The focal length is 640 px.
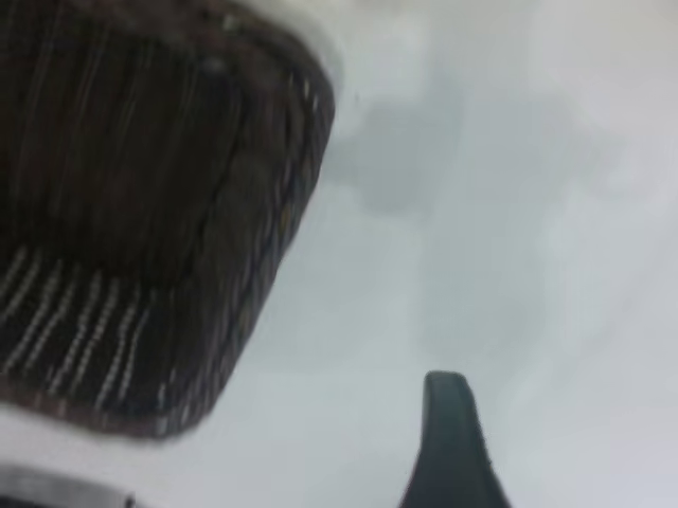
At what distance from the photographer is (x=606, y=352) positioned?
38.2 centimetres

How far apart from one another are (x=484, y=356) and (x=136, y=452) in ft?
0.73

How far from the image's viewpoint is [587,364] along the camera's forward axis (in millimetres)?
384

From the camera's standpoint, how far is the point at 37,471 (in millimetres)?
407

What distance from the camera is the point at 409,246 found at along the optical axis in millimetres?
359

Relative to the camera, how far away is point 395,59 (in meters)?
0.33

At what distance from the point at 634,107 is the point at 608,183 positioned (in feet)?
0.13

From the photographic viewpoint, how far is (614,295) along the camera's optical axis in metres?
0.37

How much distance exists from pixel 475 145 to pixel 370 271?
89 mm

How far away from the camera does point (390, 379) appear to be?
0.39 metres

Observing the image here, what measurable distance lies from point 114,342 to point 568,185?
0.812 ft

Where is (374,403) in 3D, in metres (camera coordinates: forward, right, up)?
(0.392, 0.025, -0.088)

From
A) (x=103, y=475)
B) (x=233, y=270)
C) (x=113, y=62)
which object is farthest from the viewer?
(x=103, y=475)

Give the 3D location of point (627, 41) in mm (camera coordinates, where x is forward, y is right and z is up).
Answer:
(324, 146, 109)

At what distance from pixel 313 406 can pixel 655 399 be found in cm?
20.6

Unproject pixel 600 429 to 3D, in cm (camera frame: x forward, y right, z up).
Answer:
(39.9, 16.4, -10.4)

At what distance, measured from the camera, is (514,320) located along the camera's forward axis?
374 mm

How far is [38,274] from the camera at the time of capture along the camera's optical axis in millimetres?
335

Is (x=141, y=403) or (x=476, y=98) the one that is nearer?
(x=141, y=403)

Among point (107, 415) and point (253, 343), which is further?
point (253, 343)

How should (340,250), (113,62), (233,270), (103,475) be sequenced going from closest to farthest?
(233,270)
(113,62)
(340,250)
(103,475)

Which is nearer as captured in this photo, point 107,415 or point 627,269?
point 107,415

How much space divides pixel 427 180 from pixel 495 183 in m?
0.04
